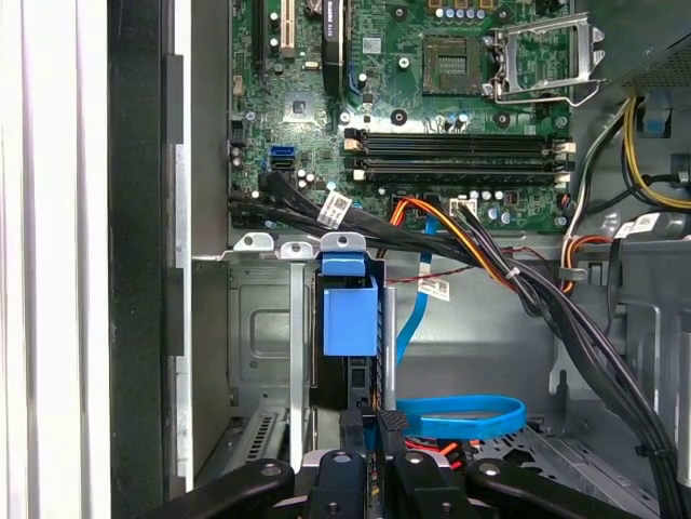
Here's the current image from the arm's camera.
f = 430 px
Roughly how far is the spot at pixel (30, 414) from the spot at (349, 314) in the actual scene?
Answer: That's roughly 0.302 m.
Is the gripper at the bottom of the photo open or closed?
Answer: The gripper looks nearly closed, with its fingers close together.
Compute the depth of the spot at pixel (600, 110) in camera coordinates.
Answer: Approximately 0.319 m.
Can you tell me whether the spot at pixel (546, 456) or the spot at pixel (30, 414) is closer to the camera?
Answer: The spot at pixel (546, 456) sits closer.
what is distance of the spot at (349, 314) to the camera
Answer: Estimated at 0.167 m.
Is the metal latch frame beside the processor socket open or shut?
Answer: It is open, swung away from the socket.
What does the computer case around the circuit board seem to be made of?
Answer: Grey sheet metal
